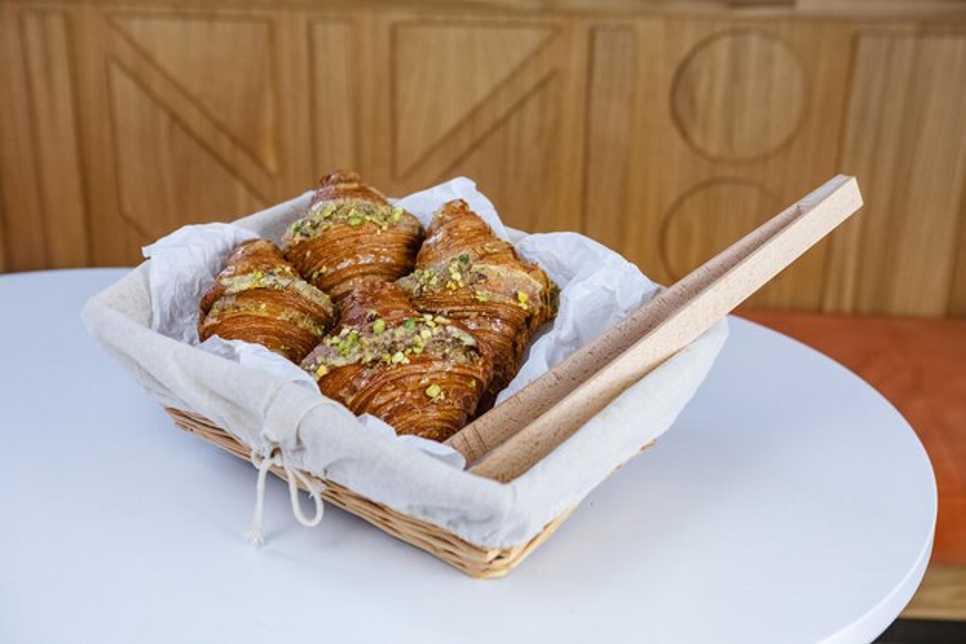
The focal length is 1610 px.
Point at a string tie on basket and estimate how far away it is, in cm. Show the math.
Position in the image: (292, 493)
Edge pixels: (255, 450), (307, 527)
Size in pixels = sqrt((307 - 255)^2 + (527 - 450)^2) = 93 px
Physical size: about 5.3 cm
Depth = focal length * physical size / size in pixels = 1610 * 5.3 / 93 = 91.8 cm
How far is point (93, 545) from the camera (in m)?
0.947
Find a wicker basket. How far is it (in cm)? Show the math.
Position in the image: (392, 519)
Edge pixels: (165, 408), (517, 561)
Size in pixels = sqrt((517 - 165)^2 + (561 - 408)^2) = 384 px
Physical size: about 21.7 cm
Depth = focal length * physical size / size in pixels = 1610 * 21.7 / 384 = 91.0 cm
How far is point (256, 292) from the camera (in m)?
1.052
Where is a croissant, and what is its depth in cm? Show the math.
Position in the image: (482, 288)
Edge pixels: (434, 215), (523, 349)
Size in pixels = sqrt((523 - 434)^2 + (349 - 215)^2) = 161 px
Physical size: about 11.0 cm
Depth = focal length * physical size / size in pixels = 1610 * 11.0 / 161 = 110.0 cm
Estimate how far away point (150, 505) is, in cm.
99.1
